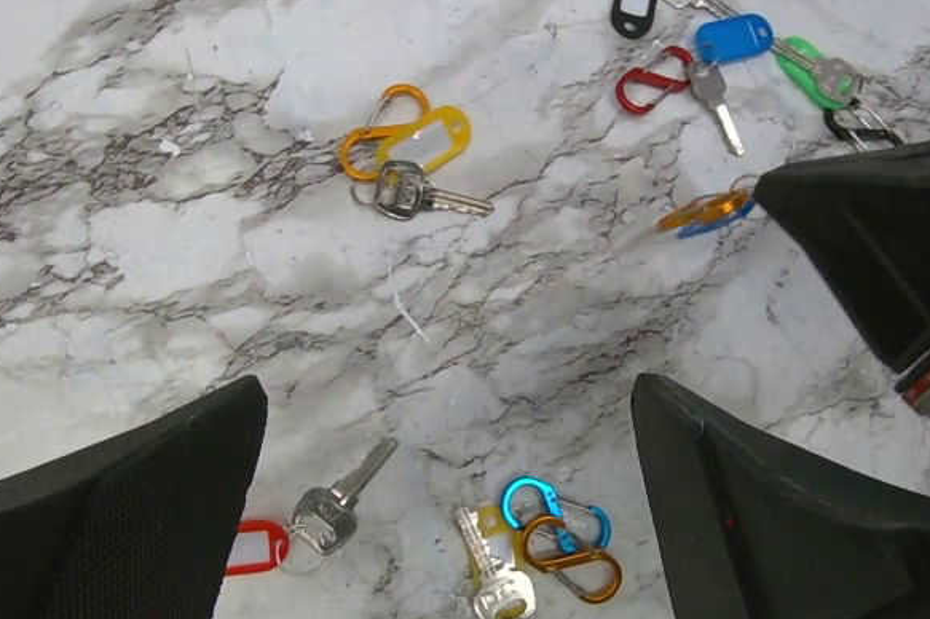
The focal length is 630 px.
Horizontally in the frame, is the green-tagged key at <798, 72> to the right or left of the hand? right
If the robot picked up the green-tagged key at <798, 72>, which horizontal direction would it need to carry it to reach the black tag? left
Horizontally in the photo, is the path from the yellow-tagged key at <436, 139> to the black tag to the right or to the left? right
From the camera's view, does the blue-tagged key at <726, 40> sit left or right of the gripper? right
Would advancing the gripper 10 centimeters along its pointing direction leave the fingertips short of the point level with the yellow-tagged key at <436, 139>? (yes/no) Yes
